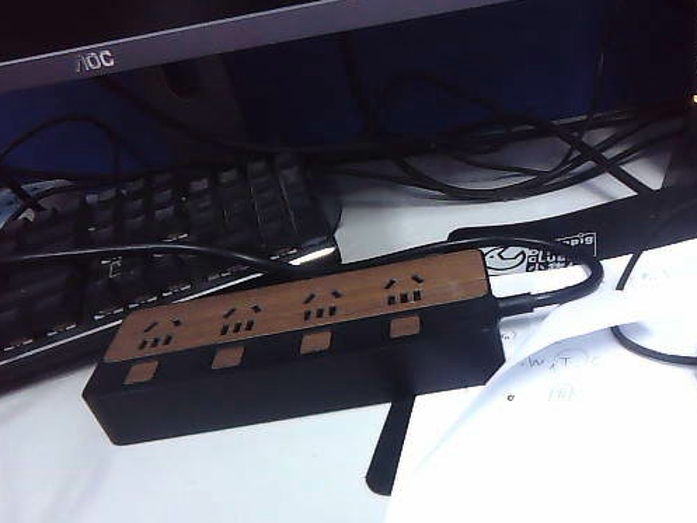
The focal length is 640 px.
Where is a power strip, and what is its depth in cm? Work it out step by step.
Position in the image: (400, 330)
Endpoints: (85, 389), (498, 312)
Span in the image = sqrt((498 - 85)^2 + (389 - 312)^2) = 420 px
Actual span: about 19.5 cm
Distance = focal length * actual span / span in the image = 640 * 19.5 / 420 = 29.7 cm
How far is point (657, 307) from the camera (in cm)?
30.6
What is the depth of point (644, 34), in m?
0.47
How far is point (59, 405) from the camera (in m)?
0.34
